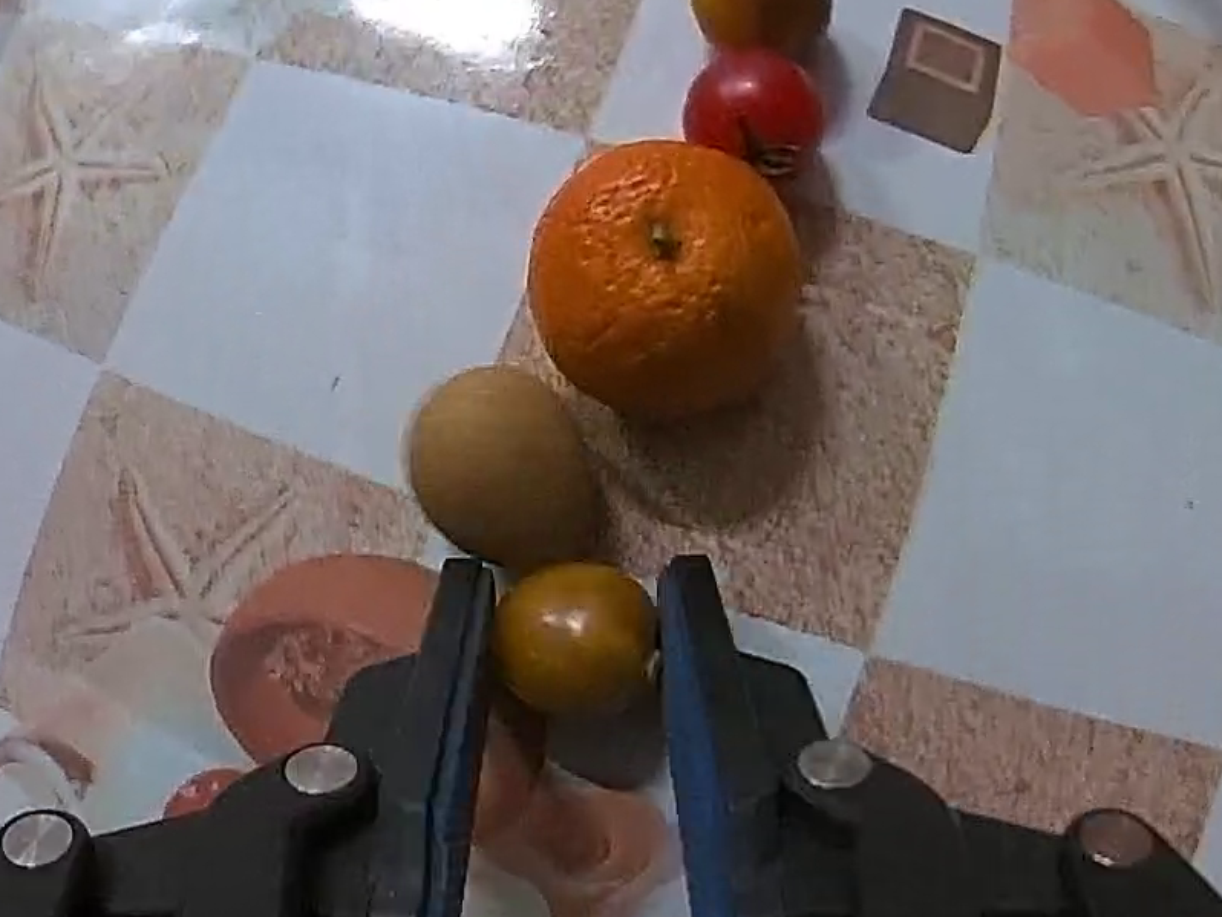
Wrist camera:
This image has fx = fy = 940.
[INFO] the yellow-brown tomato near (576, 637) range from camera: 0.112 metres
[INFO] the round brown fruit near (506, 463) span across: 0.024 metres
